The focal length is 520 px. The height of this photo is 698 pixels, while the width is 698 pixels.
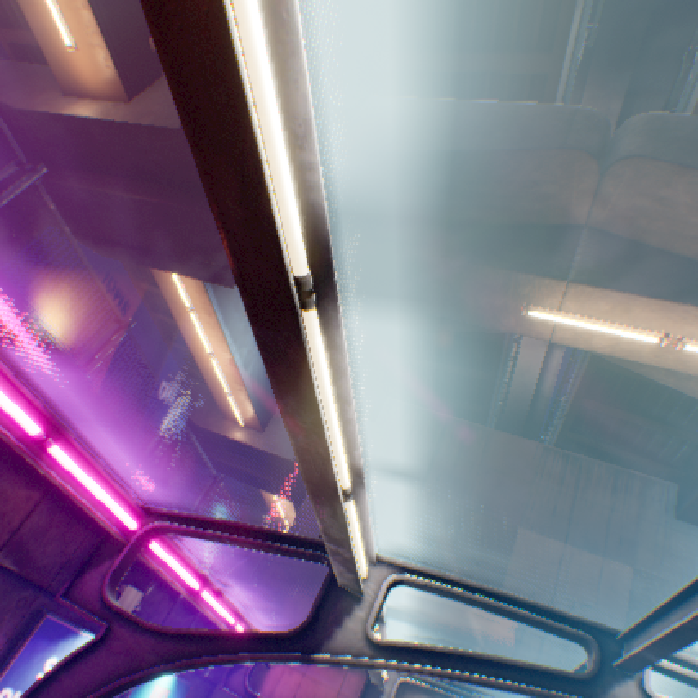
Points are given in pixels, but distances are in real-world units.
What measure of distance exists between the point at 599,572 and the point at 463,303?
9.13 m

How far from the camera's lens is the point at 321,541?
6.36 meters

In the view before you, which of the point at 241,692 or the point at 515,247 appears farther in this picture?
the point at 241,692

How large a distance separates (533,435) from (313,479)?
2089 cm

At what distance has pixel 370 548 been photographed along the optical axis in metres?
5.79

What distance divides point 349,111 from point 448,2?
96.0 inches

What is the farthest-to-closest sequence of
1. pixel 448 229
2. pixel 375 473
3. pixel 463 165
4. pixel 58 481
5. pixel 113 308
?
1. pixel 375 473
2. pixel 448 229
3. pixel 463 165
4. pixel 113 308
5. pixel 58 481

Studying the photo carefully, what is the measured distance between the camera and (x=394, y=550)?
49.0 ft

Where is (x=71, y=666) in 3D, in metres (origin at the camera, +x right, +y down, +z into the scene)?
(-3.24, 3.70, 5.67)

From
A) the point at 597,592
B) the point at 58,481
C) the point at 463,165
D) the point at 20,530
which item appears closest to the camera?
the point at 58,481

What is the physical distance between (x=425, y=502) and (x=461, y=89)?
11018mm

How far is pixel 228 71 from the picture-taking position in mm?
1720

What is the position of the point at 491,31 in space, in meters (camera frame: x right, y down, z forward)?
(2.47, -5.54, 9.81)

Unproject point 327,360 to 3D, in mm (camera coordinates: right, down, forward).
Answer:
(-145, 86, 3389)

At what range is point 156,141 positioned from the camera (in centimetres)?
1146

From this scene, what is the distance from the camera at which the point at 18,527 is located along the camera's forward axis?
20.1 ft

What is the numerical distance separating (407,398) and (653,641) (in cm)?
1464

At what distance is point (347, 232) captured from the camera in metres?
10.5

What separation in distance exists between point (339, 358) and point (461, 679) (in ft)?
13.7

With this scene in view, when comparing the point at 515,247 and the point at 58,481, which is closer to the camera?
the point at 58,481

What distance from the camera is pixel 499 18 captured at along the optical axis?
9.75 metres

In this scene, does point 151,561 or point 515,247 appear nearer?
point 151,561

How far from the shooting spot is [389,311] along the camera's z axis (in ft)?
40.4
